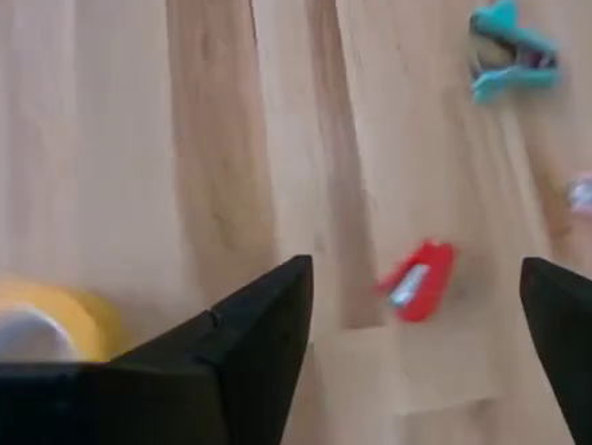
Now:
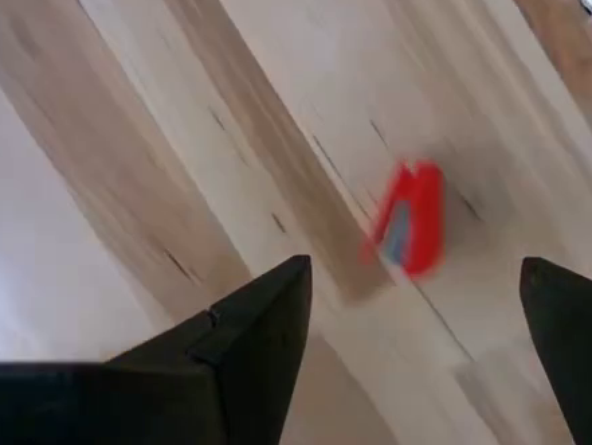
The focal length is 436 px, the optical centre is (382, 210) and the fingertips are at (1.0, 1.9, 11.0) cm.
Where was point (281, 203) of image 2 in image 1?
[327, 232]
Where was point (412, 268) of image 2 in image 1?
[407, 317]
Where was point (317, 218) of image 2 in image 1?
[348, 254]
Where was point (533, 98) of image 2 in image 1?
[524, 238]
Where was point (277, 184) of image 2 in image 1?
[332, 219]
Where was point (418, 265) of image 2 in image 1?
[412, 316]
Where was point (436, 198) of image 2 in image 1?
[445, 271]
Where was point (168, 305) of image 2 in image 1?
[202, 270]
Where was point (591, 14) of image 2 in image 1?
[571, 206]
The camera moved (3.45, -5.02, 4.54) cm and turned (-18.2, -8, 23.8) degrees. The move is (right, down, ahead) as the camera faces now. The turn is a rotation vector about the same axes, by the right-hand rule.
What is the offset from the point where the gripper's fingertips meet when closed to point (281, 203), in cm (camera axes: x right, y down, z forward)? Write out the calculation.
Same point in image 1: (327, 232)
Lens distortion: small
Corrected for the turn = (327, 232) rotated by (18.2, 8, -23.8) degrees = (371, 103)
Shift in y = 103 - 203 = -100 px
Pixels from centre = 103 - 210 = -107 px
Depth = (focal length * move down - pixels from centre * move ahead) / shift = (436 * (-5.02) - (-107) * 4.54) / (-100) = (-2188.72 - (-485.78)) / (-100) = -1702.94 / (-100) = 17.0 cm
Right of the camera = (x - centre x) * depth / focal length = (281 - 382) * 17.0 / 436 = -3.9 cm
Down from the camera = (y - centre y) * depth / focal length = (203 - 210) * 17.0 / 436 = -0.3 cm
From the fingertips = (right, down, depth) - fingertips = (-3.9, -0.3, 17.0) - (1.0, 1.9, 11.0) = (-4.9, -2.2, 6.0) cm
Would the fingertips close on that exact spot? no
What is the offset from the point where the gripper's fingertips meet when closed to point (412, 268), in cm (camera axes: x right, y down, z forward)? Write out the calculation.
Same point in image 1: (407, 317)
Lens distortion: small
Corrected for the turn = (407, 317) rotated by (18.2, 8, -23.8) degrees = (479, 149)
Shift in y = 149 - 268 = -119 px
Pixels from centre = 149 - 210 = -61 px
Depth = (focal length * move down - pixels from centre * move ahead) / shift = (436 * (-5.02) - (-61) * 4.54) / (-119) = (-2188.72 - (-276.94)) / (-119) = -1911.78 / (-119) = 16.1 cm
Right of the camera = (x - centre x) * depth / focal length = (412 - 382) * 16.1 / 436 = 1.1 cm
Down from the camera = (y - centre y) * depth / focal length = (268 - 210) * 16.1 / 436 = 2.1 cm
From the fingertips = (right, down, depth) - fingertips = (1.1, 2.1, 16.1) - (1.0, 1.9, 11.0) = (0.1, 0.2, 5.1) cm
Would the fingertips close on that exact spot? no
